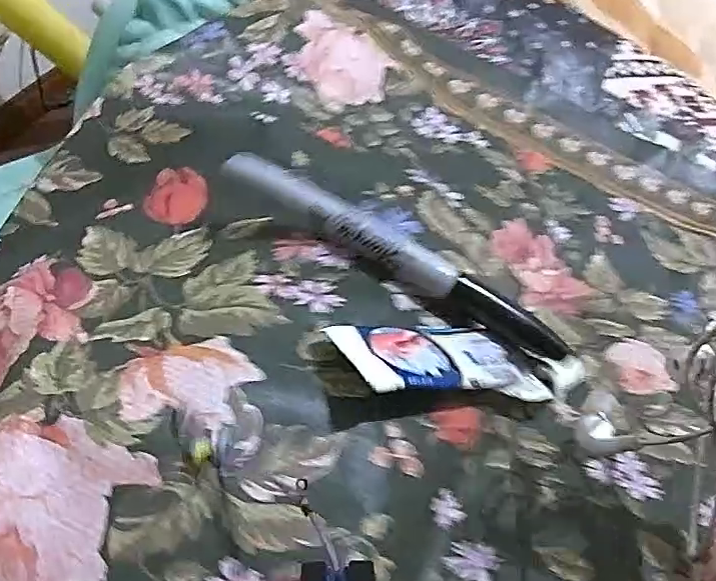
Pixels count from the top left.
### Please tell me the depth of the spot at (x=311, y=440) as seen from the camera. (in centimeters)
15.4 cm

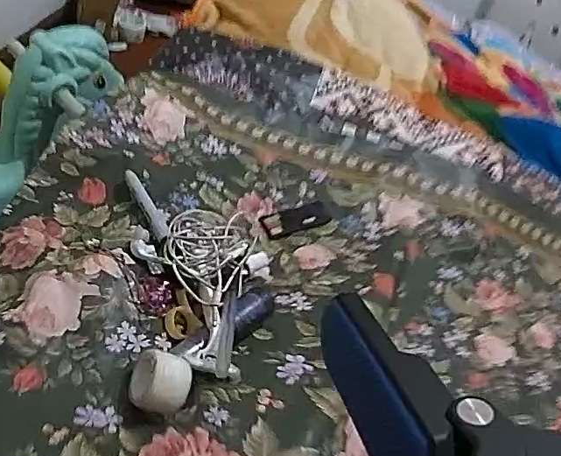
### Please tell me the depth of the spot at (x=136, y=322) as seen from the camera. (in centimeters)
35.2 cm

